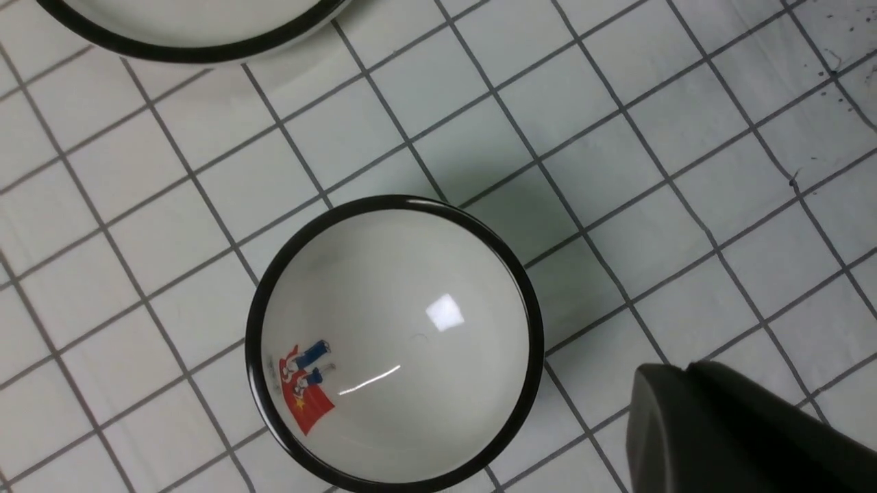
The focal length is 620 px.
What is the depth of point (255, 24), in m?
0.293
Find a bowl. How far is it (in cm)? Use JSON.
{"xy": [394, 343], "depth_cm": 28.1}
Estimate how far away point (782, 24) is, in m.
0.306
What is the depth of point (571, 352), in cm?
29.1
